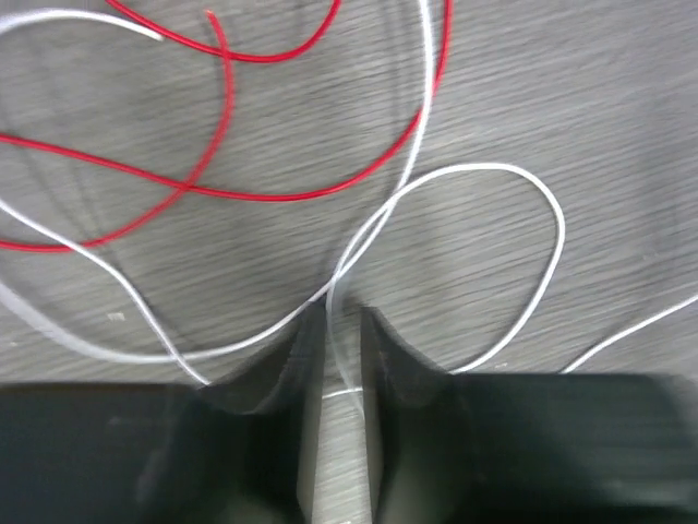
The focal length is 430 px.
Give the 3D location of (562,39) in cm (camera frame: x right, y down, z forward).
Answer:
(7.2, -7.7, 14.4)

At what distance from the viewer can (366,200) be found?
5.74 inches

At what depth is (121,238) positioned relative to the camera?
0.439 ft

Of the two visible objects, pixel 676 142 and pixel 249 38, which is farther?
pixel 676 142

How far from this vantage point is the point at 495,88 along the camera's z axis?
0.144 m

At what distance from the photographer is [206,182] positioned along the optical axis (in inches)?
5.30

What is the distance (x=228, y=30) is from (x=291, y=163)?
1.66 inches

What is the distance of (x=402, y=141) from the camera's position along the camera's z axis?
0.463 feet

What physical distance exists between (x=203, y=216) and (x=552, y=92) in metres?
0.127

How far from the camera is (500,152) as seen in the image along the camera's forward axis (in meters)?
0.150

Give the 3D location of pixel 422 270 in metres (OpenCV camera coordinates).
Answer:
(0.026, 0.002, 0.156)

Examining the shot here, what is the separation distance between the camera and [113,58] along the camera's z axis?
121 millimetres

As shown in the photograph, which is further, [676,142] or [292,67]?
[676,142]

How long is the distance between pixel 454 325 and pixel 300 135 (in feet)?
0.294

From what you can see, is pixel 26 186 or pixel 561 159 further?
pixel 561 159

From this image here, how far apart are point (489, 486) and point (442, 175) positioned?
0.130 metres

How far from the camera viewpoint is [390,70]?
0.137 meters
